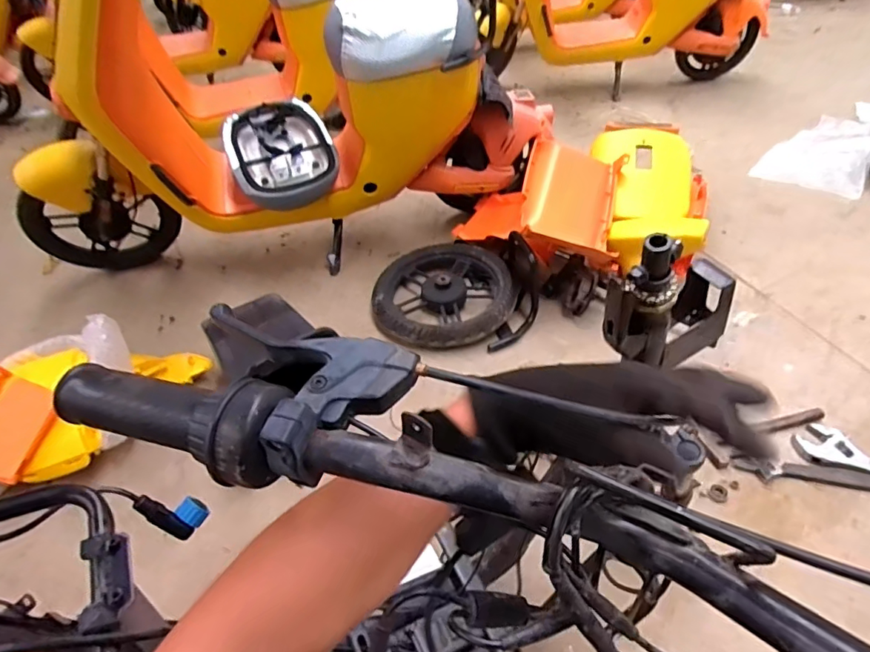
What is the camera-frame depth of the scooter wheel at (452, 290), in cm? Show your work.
Edge pixels: (371, 296), (516, 296)
Physical size across the line of sight ~ 38.8 cm
Size in pixels = 516 - 371 = 145 px
Focal length ~ 520 px
Depth = focal length * physical size / size in pixels = 520 * 38.8 / 145 = 139.1 cm
